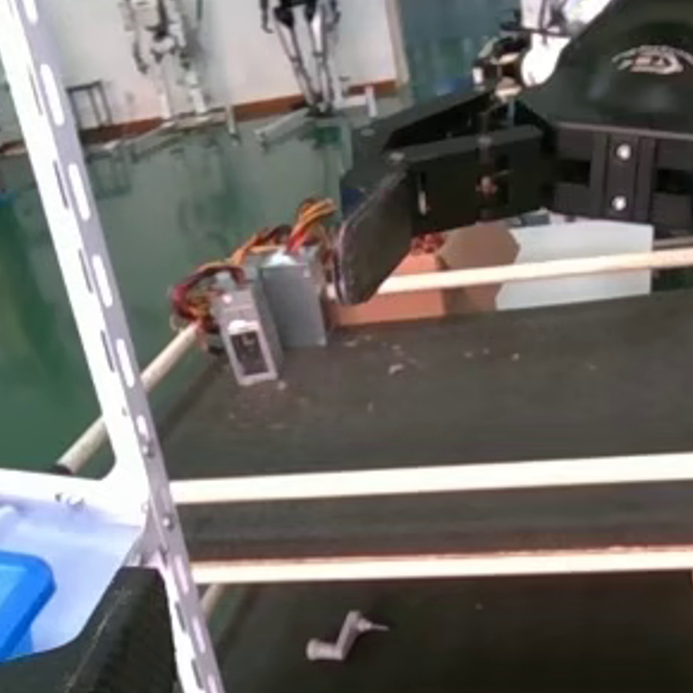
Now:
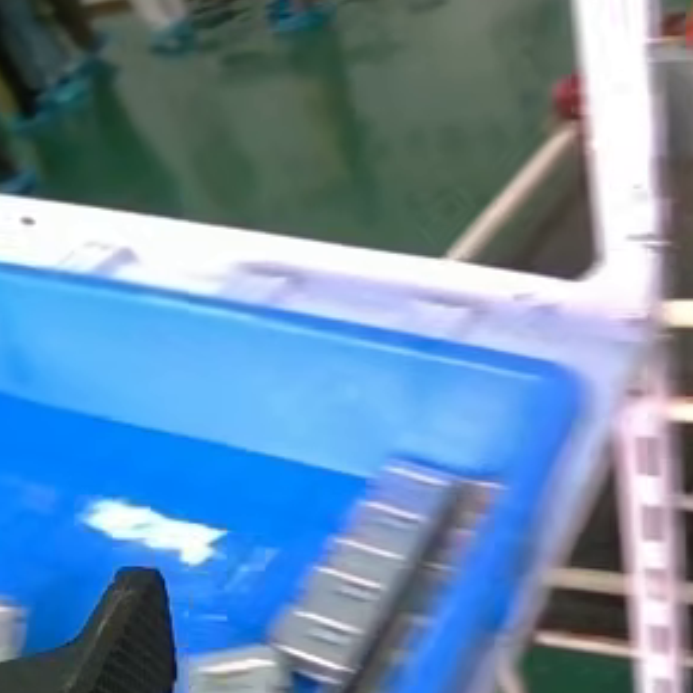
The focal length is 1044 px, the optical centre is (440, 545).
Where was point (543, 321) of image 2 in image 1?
[76, 515]
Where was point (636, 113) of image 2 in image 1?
[111, 356]
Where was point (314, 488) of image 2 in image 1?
out of view
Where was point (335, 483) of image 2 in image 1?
out of view
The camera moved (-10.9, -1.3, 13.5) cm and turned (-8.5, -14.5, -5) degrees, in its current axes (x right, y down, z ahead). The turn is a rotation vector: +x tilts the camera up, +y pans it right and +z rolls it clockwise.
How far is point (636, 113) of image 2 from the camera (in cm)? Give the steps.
Same point in image 1: (111, 356)
Lens distortion: small
Without the rotation = (111, 356) rotated by (8.5, 14.5, 5) degrees = (402, 185)
Disparity in x = 402 − 636 = -234 px
Pixels from centre = 402 − 440 = -38 px
Depth = (focal length × move right − pixels from centre × move ahead) / disparity = (1044 × (-10.9) − (-38) × 13.5) / (-234) = (-11379.6 − (-513)) / (-234) = -10866.6 / (-234) = 46.4 cm
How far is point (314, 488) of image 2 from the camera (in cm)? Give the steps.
Same point in image 1: out of view, so can't triangulate
Depth by eye ≈ 46.0 cm
